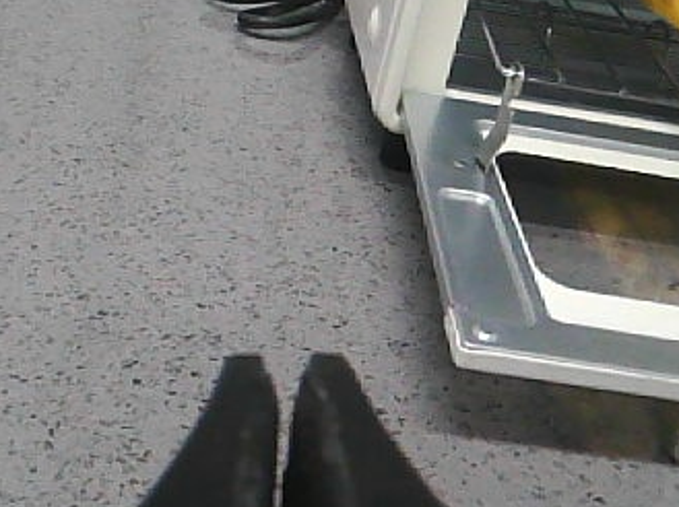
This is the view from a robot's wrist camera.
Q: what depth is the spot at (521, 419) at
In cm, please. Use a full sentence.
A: Looking through the camera, the spot at (521, 419) is about 31.3 cm away.
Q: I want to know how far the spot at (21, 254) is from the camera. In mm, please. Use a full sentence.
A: The spot at (21, 254) sits 331 mm from the camera.
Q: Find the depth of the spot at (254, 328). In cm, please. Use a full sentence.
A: The z-distance from the camera to the spot at (254, 328) is 32.3 cm.
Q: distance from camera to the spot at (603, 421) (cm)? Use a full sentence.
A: From the viewpoint of this photo, the spot at (603, 421) is 32.0 cm away.
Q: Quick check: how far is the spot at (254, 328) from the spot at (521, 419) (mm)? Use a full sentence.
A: The 3D distance between the spot at (254, 328) and the spot at (521, 419) comes to 85 mm.
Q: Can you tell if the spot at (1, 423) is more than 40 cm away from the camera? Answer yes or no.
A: No
